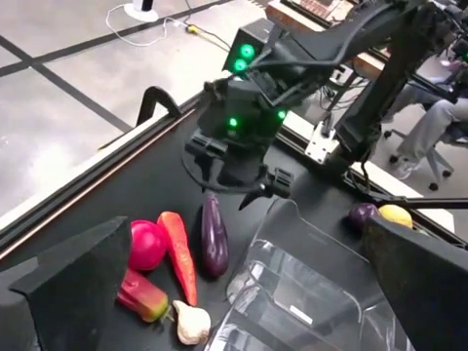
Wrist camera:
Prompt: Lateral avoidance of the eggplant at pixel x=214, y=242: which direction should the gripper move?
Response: Right

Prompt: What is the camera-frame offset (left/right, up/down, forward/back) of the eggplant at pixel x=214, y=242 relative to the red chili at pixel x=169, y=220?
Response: Right by 7.0 cm / down by 3.5 cm / forward by 1.0 cm

